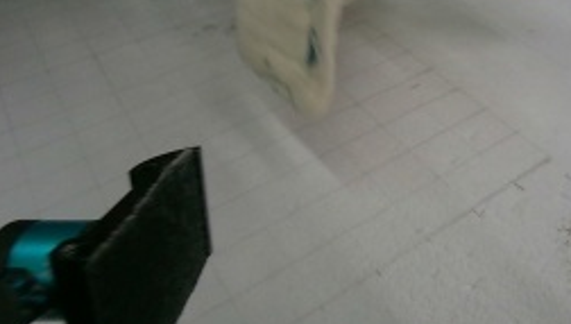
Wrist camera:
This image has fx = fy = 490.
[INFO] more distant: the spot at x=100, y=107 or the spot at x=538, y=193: the spot at x=100, y=107
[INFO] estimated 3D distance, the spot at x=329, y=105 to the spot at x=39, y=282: 18.1 centimetres
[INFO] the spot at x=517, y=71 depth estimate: 24.4 centimetres
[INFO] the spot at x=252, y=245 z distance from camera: 18.8 centimetres
